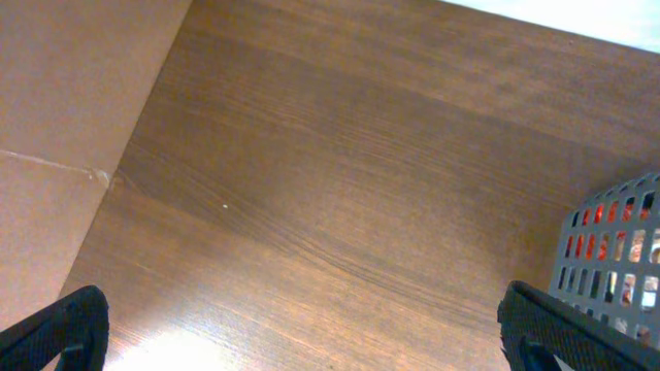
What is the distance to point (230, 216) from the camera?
1.582 feet

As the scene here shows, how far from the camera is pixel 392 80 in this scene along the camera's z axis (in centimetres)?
48.1

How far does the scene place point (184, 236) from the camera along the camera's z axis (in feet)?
1.597

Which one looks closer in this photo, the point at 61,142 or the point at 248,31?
the point at 61,142

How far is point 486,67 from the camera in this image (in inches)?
18.33

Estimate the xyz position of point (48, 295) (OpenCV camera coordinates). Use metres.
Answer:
(-0.413, 0.160, 0.485)

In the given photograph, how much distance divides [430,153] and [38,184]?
514 millimetres

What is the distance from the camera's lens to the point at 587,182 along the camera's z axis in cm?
42.4

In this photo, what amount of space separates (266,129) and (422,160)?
0.229m

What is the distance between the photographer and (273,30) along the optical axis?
522 mm

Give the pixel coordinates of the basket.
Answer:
[619, 242]

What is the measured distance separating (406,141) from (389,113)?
0.048 metres

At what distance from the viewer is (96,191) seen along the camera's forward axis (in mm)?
504

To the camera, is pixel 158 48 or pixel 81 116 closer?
pixel 81 116

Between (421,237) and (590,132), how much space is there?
0.260 metres

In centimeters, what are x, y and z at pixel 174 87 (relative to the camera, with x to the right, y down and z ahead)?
(-24.9, -15.8, 53.0)

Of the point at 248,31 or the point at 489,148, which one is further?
the point at 248,31

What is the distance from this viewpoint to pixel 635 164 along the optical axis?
0.420 meters
